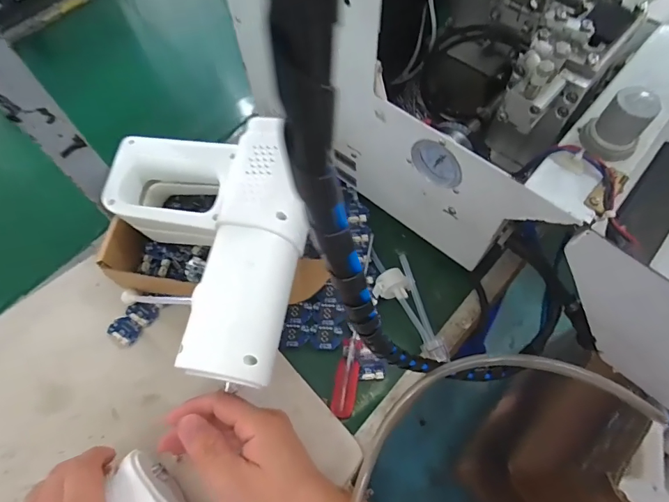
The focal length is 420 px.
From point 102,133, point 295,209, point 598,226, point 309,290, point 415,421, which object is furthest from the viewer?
point 415,421

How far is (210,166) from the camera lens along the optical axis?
362mm

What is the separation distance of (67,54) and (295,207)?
69.1 centimetres

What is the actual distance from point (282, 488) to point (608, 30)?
370mm

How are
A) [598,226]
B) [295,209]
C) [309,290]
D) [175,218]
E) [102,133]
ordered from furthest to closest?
1. [102,133]
2. [309,290]
3. [175,218]
4. [295,209]
5. [598,226]

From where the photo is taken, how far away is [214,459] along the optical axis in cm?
27.9

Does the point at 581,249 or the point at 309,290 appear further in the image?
the point at 309,290

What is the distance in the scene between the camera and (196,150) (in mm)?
364

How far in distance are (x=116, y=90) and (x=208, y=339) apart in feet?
2.473

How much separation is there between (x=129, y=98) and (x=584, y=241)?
2.893 ft

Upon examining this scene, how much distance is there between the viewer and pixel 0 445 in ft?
1.169

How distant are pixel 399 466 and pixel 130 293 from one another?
871mm

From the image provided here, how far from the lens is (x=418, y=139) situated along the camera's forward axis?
318 millimetres

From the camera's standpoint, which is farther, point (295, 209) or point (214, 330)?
point (295, 209)

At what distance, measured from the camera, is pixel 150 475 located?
1.002 feet

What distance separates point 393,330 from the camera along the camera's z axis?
0.391m

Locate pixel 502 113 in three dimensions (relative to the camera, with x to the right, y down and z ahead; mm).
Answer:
(115, -94, 287)

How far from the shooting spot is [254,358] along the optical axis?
0.912ft

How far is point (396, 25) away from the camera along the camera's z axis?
341 mm

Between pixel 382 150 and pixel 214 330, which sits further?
pixel 382 150

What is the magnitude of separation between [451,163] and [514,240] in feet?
0.365

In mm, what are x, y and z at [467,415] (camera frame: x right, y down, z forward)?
(312, 386, 986)

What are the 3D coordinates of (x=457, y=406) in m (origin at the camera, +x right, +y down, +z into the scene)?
(0.294, 0.370, 1.001)
